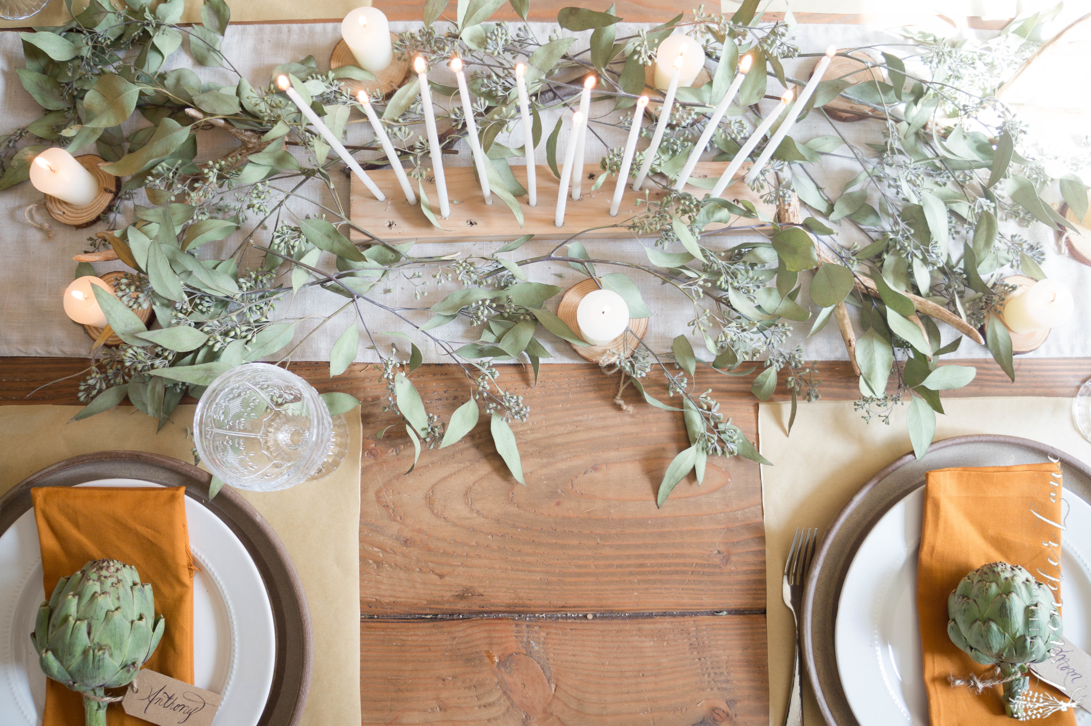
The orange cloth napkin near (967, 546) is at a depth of 0.589 metres.
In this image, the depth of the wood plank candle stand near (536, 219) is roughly 0.597 metres.
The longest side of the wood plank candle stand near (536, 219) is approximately 0.348 metres.
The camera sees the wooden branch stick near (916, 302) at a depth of 0.599 metres.
